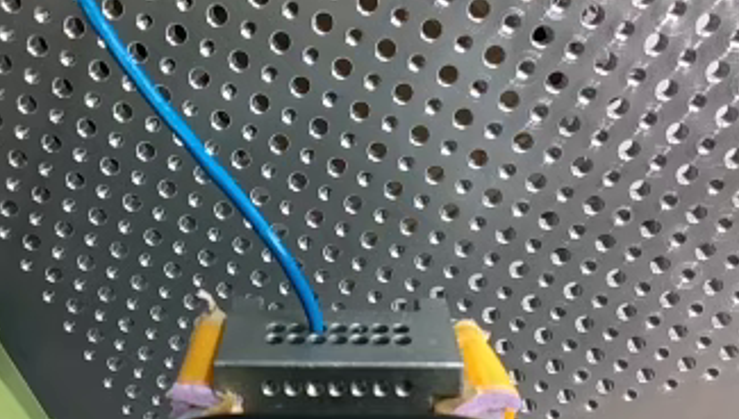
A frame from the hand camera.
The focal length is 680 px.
What is the distance between the camera and the connector at x=339, y=376?
1: 10.7 in 2: 6.9 in 3: 16.9 in 4: 4.4 in
4
Pixel x=503, y=319 vs pixel x=205, y=381: is the first one nearer the camera?
1: No 2: Yes
1
distance camera pixel x=517, y=14
1: 11.2 in 2: 6.5 in
1
